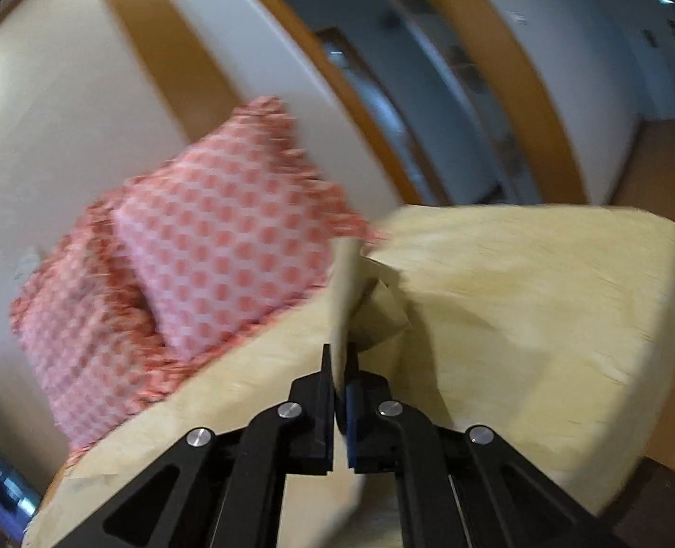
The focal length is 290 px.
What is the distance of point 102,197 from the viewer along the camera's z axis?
52.6cm

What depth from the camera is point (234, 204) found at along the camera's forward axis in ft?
1.520

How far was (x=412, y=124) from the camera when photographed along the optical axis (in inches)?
91.50

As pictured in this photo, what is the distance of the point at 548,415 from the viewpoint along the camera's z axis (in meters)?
0.092

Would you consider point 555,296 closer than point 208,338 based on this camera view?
Yes

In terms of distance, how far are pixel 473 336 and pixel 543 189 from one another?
1.561m

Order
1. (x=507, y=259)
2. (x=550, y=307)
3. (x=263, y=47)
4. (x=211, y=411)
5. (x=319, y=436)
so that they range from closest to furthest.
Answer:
(x=319, y=436), (x=550, y=307), (x=507, y=259), (x=211, y=411), (x=263, y=47)

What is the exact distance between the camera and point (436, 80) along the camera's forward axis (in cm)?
229.8

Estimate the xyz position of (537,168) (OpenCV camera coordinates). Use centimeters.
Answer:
(104.3, -56.0, 120.1)

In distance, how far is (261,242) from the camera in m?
0.457

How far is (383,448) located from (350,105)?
30.70 inches

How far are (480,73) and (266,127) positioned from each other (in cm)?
126.6

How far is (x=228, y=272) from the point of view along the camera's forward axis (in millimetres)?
451

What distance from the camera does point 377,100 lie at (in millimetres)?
2346

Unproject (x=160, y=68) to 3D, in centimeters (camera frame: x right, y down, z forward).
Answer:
(-46.0, -54.0, 52.1)

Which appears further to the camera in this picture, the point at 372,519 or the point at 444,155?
the point at 444,155

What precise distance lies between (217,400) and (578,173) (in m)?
1.652

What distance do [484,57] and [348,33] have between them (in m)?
1.606

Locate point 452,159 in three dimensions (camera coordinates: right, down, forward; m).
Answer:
(1.073, -1.084, 2.456)

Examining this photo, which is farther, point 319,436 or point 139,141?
point 139,141

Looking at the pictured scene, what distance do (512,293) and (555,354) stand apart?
0.067 m

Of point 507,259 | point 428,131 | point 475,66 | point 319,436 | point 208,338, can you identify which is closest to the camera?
point 319,436

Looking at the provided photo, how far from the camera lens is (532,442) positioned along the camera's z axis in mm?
87
